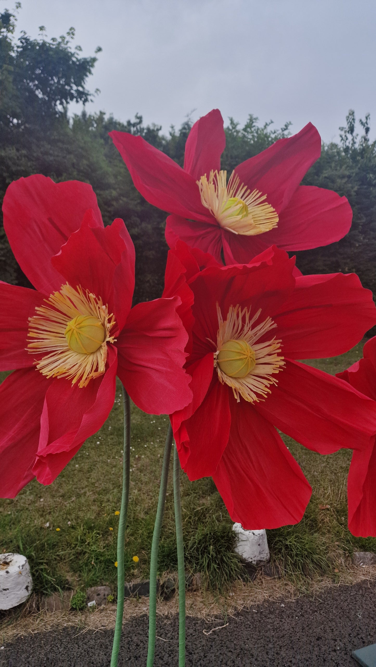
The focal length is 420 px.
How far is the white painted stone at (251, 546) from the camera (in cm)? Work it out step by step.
Endpoints: (235, 522), (267, 561)
Physical span ~ 25.3 cm
Span in the image = sqrt((267 - 235)**2 + (561 - 522)**2) = 50 px
Depth = focal length * physical span / span in the image = 420 * 25.3 / 50 = 212.5 cm
